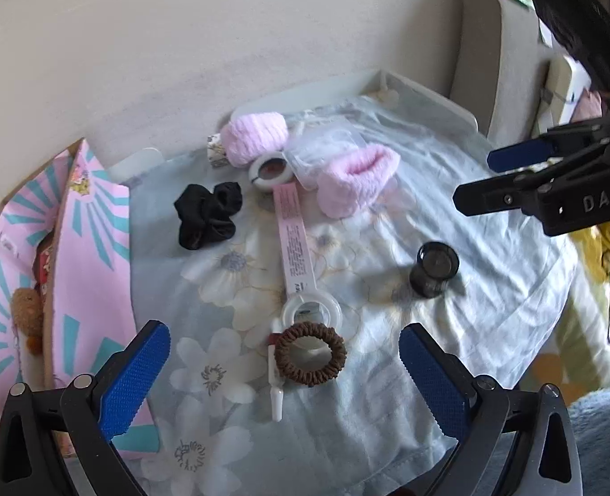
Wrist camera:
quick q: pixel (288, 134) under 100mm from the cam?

Nope

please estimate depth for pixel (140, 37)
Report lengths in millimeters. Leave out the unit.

194

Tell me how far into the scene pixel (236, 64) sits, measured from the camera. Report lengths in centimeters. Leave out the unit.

27.3

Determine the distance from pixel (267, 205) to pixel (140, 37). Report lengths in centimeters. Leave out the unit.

24.7

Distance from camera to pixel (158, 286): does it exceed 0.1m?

Yep

